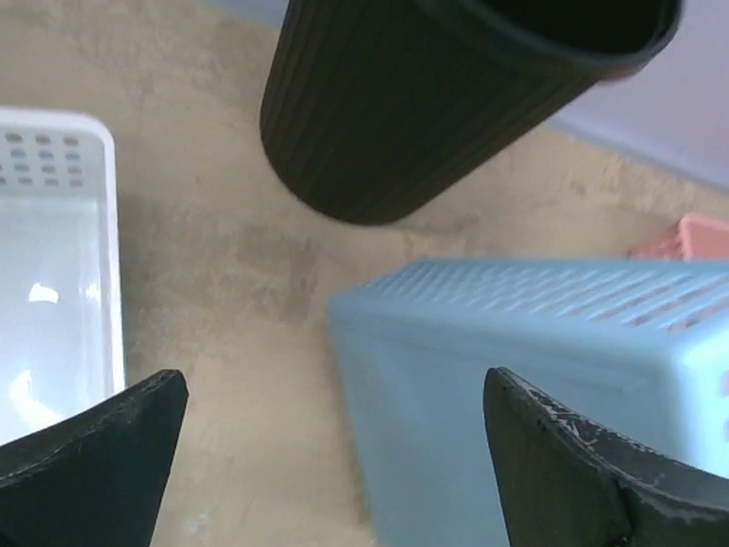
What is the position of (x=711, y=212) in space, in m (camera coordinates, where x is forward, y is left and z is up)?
(0.750, -0.469, 0.082)

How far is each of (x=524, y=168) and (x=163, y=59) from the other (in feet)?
1.287

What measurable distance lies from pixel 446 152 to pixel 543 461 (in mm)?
305

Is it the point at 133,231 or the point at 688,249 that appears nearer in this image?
the point at 133,231

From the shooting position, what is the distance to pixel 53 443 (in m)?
0.091

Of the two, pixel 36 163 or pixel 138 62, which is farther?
pixel 138 62

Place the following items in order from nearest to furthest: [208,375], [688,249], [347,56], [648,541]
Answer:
1. [648,541]
2. [347,56]
3. [208,375]
4. [688,249]

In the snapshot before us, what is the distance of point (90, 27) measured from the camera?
18.89 inches

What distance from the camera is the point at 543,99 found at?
12.67 inches

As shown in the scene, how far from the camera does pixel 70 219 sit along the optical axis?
0.399 metres

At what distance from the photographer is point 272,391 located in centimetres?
43.8

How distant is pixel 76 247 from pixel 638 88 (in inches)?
24.09

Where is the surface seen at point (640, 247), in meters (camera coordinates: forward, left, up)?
(0.645, -0.321, 0.031)

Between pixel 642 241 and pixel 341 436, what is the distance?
17.90 inches

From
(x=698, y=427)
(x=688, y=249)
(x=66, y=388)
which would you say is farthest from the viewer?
(x=688, y=249)

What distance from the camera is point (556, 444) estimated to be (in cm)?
9.3

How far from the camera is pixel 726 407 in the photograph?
0.180 m

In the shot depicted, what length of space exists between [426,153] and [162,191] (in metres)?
0.221

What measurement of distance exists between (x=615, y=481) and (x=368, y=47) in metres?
0.295

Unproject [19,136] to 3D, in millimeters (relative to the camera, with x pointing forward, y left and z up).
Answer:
(322, 201, 79)

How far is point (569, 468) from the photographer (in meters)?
0.088

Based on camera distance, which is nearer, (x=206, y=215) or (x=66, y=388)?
(x=66, y=388)

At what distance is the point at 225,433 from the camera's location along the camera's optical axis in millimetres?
414
